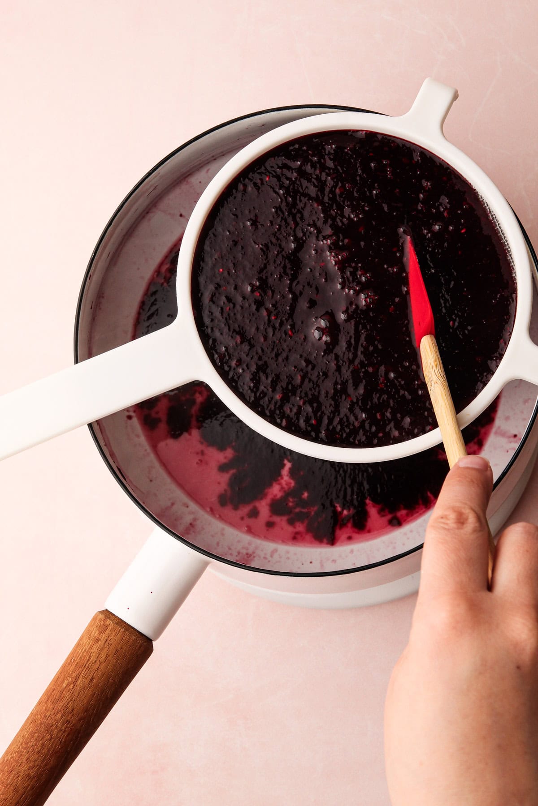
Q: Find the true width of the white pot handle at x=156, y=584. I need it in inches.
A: Probably around 1.0 inches.
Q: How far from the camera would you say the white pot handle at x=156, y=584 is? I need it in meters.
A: It's roughly 0.350 meters from the lens.
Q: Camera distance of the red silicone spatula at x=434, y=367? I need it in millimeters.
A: Roughly 325 millimeters from the viewpoint.
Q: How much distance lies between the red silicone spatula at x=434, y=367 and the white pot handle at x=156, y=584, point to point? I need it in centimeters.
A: They're about 13.8 centimeters apart.
